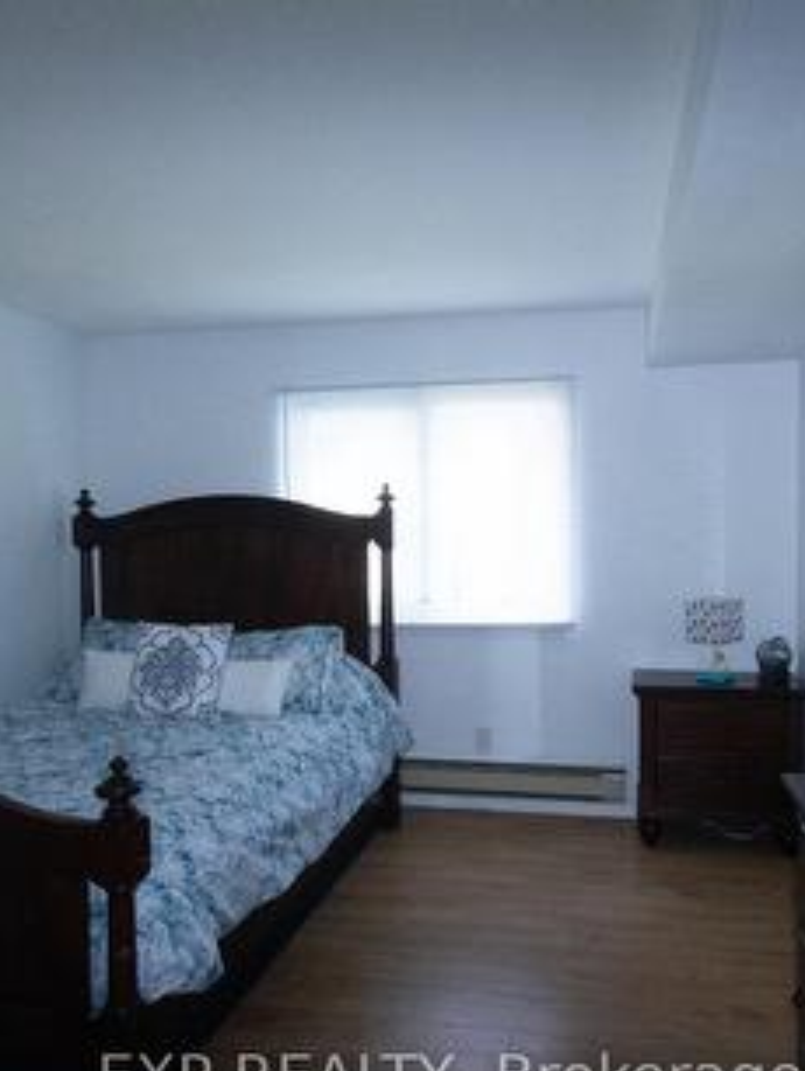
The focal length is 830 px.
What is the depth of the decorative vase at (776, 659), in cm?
352.8
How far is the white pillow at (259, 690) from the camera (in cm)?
334.5
